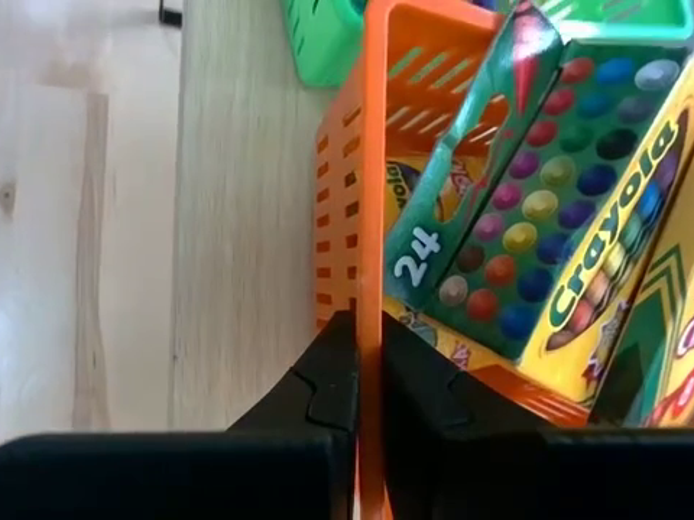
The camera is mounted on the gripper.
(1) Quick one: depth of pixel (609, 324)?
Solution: Approximately 5.0 inches.
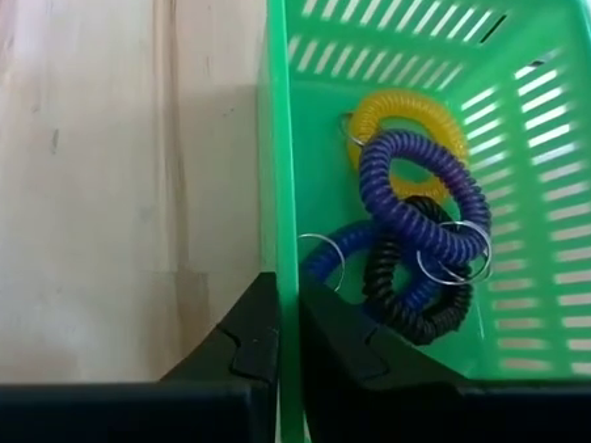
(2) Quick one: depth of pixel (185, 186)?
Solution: Approximately 5.9 inches.
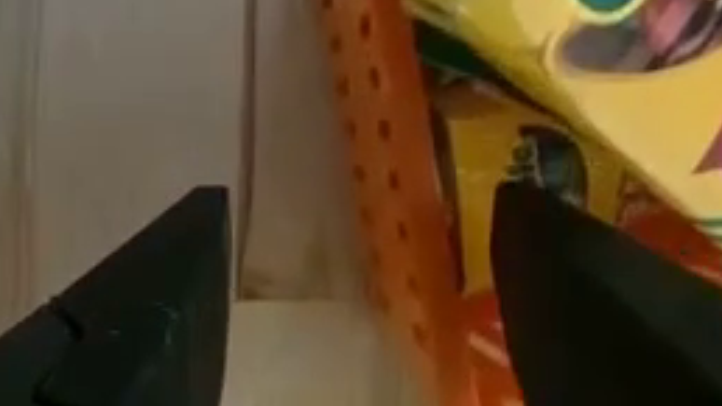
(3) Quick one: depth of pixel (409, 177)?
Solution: Approximately 4.6 inches.
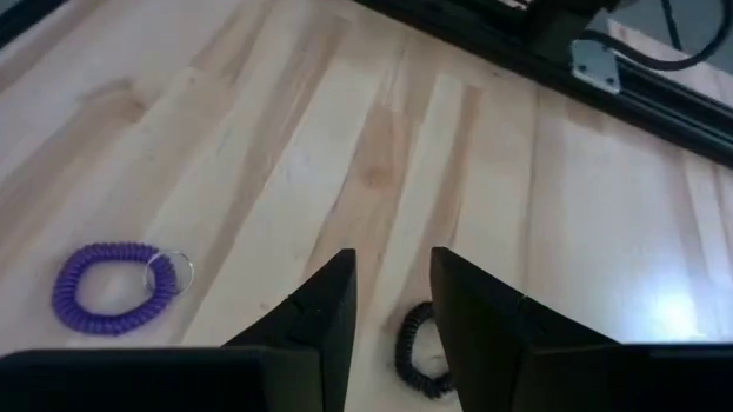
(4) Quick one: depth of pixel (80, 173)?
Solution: Approximately 8.7 inches.
